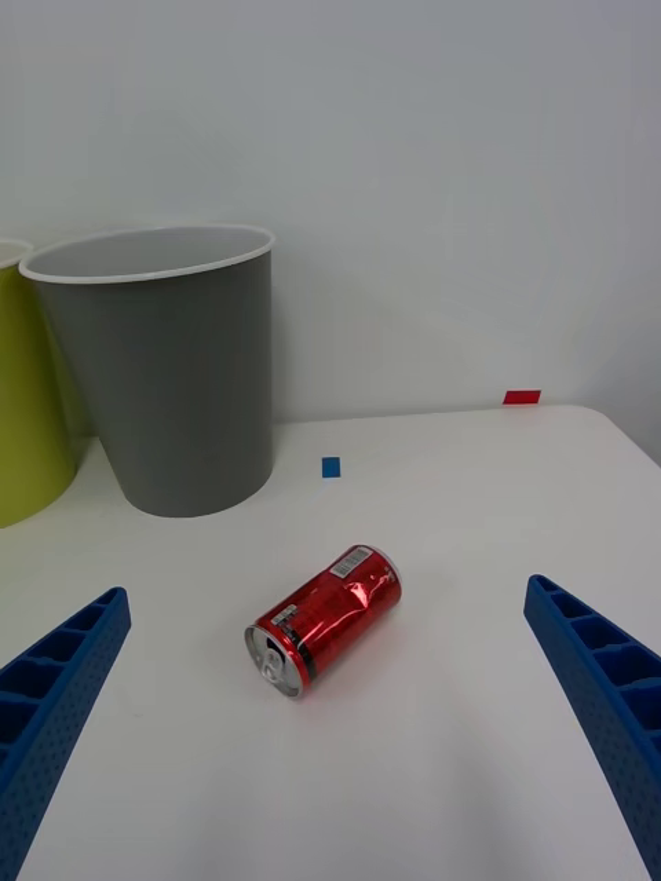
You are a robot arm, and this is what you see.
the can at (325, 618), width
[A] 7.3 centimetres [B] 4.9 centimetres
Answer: [B] 4.9 centimetres
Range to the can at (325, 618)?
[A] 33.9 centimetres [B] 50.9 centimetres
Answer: [A] 33.9 centimetres
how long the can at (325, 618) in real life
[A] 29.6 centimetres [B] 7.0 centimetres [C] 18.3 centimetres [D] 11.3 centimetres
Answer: [D] 11.3 centimetres
